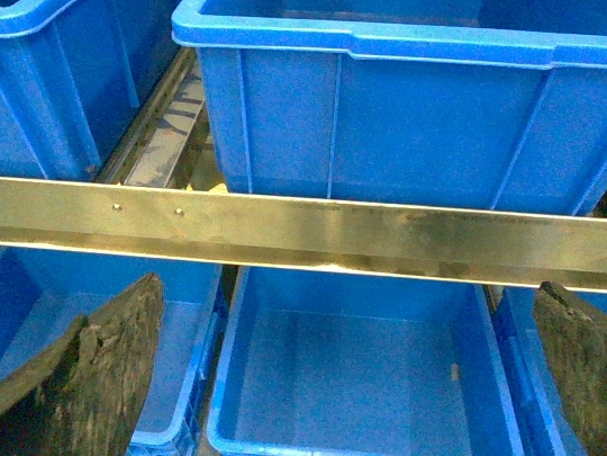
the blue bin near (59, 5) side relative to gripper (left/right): Left
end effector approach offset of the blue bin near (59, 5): 10 in
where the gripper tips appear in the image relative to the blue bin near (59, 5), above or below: Below
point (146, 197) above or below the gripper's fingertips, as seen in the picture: Above
